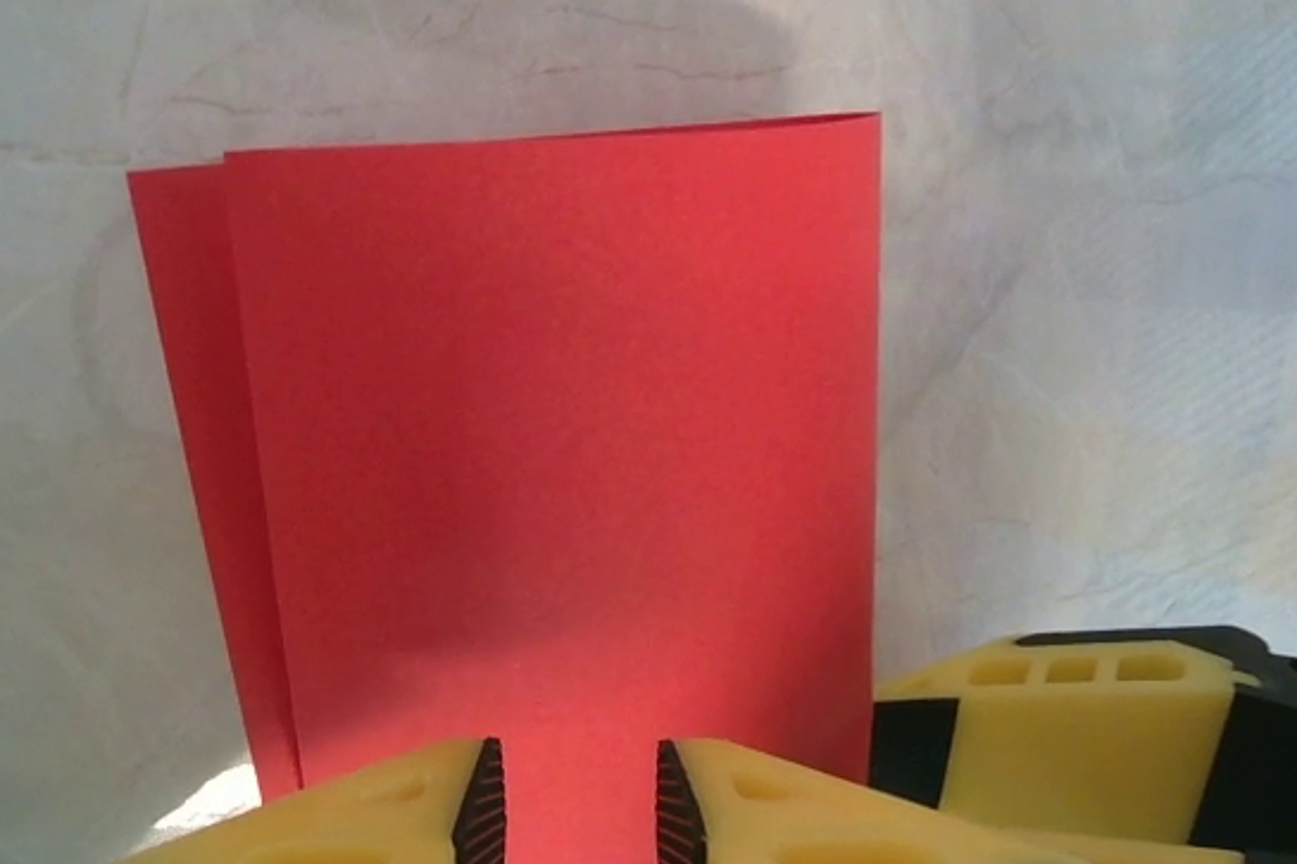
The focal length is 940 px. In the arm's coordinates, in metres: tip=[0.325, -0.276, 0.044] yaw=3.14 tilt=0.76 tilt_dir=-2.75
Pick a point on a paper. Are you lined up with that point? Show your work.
Paper: pixel (562, 374)
Where the gripper would land, going straight down: (477, 722)
Offset right in the picture ≈ 0.009 m
Offset up in the picture ≈ 0.039 m
Picture right, in the arm's axes = (cos(yaw), sin(yaw)) = (cos(3.14), sin(3.14)) = (-1.000, 0.002)
Picture up, in the arm's axes = (-sin(yaw), cos(yaw)) = (-0.002, -1.000)
Move = offset right × picture right + offset up × picture up = 0.009 × (-1.000, 0.002) + 0.039 × (-0.002, -1.000) = (-0.009, -0.039) m
Goal = tip + move = (0.325, -0.276) + (-0.009, -0.039) = (0.316, -0.315) m
Distance to move = √((-0.009)² + (-0.039)²) = 0.040 m
Lined up (within 0.02 m)? 0.040 ≥ 0.02, so no
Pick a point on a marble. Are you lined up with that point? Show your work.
Marble: pixel (1095, 48)
Where the gripper would land, going straight down: (477, 722)
Offset right in the picture ≈ 0.158 m
Offset up in the picture ≈ 0.093 m
Picture right, in the arm's axes = (cos(yaw), sin(yaw)) = (cos(3.14), sin(3.14)) = (-1.000, 0.002)
Picture up, in the arm's axes = (-sin(yaw), cos(yaw)) = (-0.002, -1.000)
Move = offset right × picture right + offset up × picture up = 0.158 × (-1.000, 0.002) + 0.093 × (-0.002, -1.000) = (-0.158, -0.093) m
Goal = tip + move = (0.325, -0.276) + (-0.158, -0.093) = (0.167, -0.369) m
Distance to move = √((-0.158)² + (-0.093)²) = 0.183 m
Lined up (within 0.02 m)? 0.183 ≥ 0.02, so no
